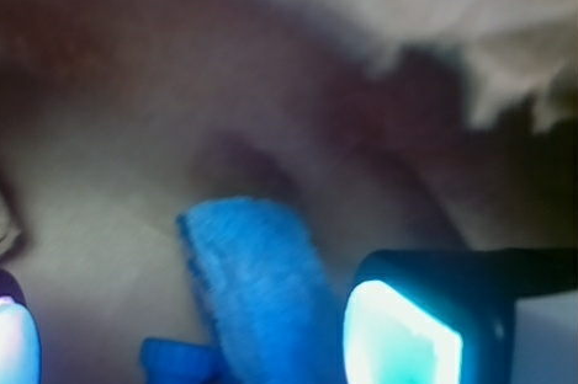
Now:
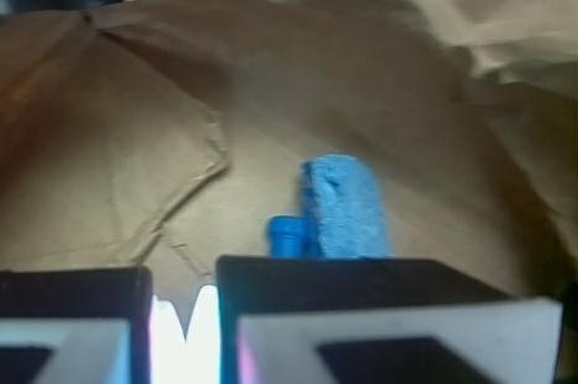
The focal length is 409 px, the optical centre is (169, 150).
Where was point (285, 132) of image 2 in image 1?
[121, 182]
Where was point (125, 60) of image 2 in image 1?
out of view
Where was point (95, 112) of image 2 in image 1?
out of view
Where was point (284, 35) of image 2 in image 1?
[105, 29]
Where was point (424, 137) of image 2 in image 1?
[329, 191]
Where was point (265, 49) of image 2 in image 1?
[86, 53]
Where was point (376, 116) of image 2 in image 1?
[256, 159]
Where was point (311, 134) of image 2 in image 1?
[160, 186]
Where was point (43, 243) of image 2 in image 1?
out of view
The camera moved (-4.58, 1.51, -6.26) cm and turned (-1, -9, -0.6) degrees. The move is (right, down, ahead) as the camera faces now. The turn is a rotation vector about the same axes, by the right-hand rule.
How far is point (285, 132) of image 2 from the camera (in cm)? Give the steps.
Same point in image 1: (121, 182)
Lens distortion: small
With the camera's turn undone = (121, 182) rotated by (1, 9, 0.6) degrees = (185, 174)
Shift in x = 185 - 285 = -100 px
Pixels from centre = 185 - 169 = 16 px
Depth = (focal length · move right - pixels from centre · move ahead) / shift = (409 · (-4.58) - 16 · (-6.26)) / (-100) = (-1873.22 - (-100.16)) / (-100) = -1773.06 / (-100) = 17.7 cm
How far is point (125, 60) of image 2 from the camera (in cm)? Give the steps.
Same point in image 1: out of view, so can't triangulate
Depth by eye ≈ 19.4 cm
